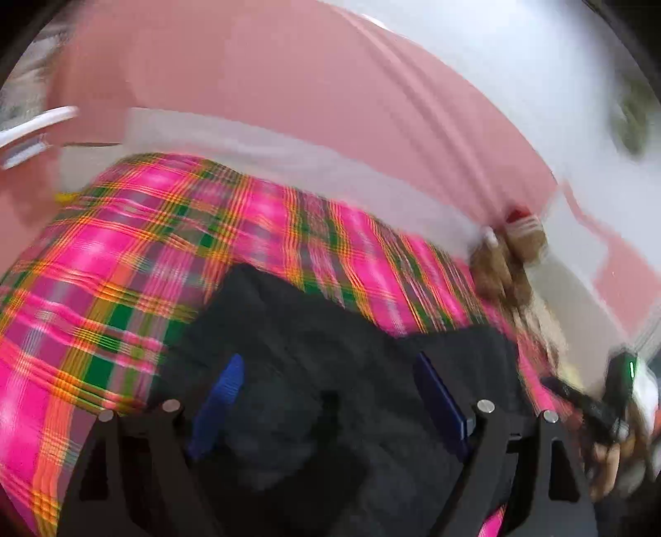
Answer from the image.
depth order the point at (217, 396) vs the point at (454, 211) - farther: the point at (454, 211)
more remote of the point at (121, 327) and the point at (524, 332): the point at (524, 332)
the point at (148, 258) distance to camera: 303 millimetres
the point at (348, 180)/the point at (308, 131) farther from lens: the point at (348, 180)
